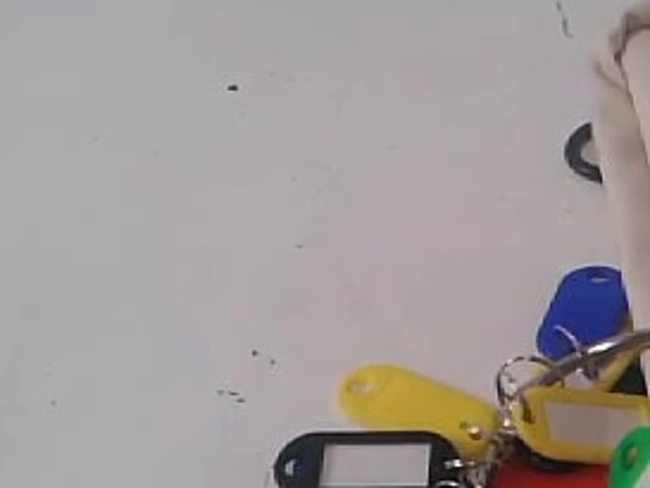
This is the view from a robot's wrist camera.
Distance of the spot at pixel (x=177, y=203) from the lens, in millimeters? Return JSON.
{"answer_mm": 401}
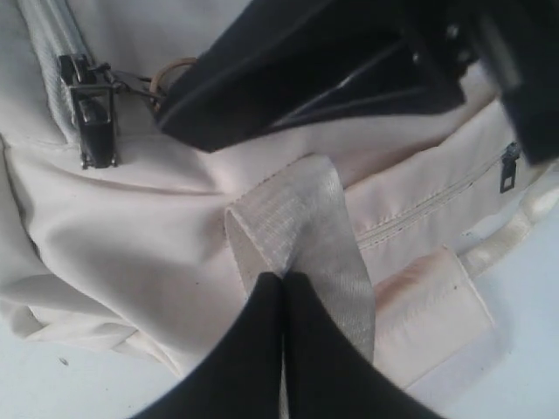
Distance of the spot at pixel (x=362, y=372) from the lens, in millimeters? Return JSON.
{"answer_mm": 72}
